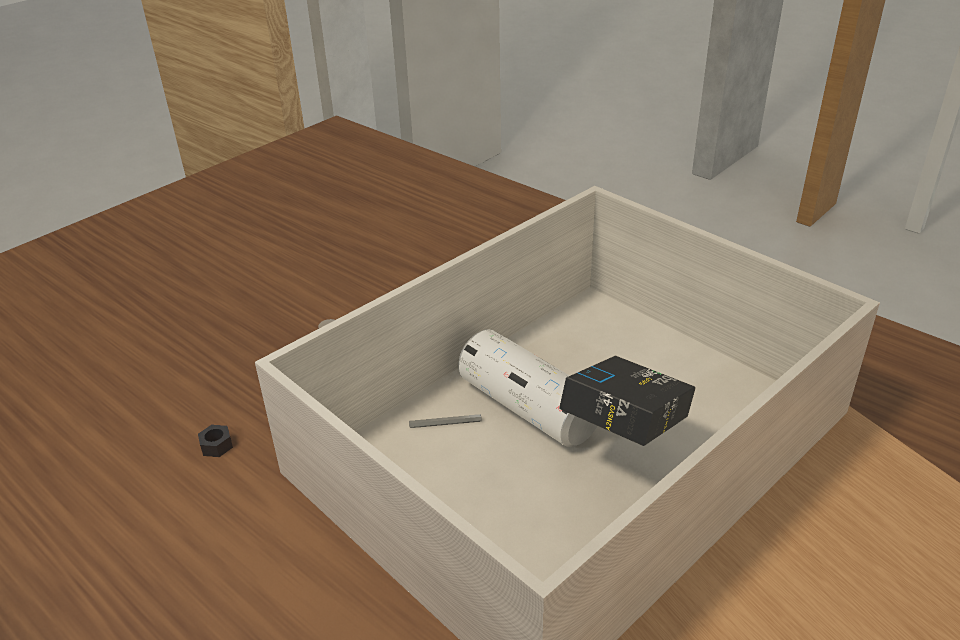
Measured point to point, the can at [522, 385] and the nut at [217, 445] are 26.7 centimetres apart.
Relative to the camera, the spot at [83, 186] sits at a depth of 260.6 centimetres.
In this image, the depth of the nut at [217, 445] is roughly 73.8 centimetres.
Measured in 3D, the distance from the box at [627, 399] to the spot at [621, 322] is 24.7 centimetres.
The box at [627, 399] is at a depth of 64.4 centimetres.
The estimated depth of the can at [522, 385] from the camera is 73.6 centimetres.
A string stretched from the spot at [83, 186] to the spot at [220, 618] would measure 232.0 centimetres.
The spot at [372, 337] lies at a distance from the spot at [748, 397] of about 34.5 centimetres.
